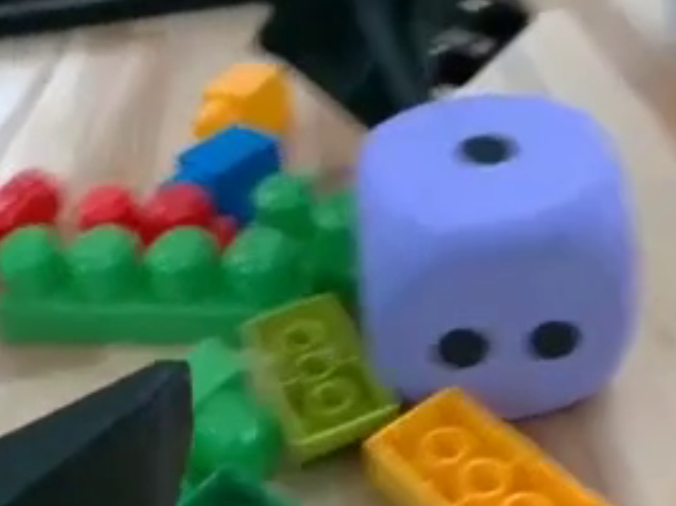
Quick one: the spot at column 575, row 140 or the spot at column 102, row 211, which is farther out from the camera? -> The spot at column 102, row 211 is further.
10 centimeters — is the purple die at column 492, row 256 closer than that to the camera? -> No
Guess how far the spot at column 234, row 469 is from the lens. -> Depth: 23.7 centimeters.
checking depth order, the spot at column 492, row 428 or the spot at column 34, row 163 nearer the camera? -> It looks like the spot at column 492, row 428 is nearer.
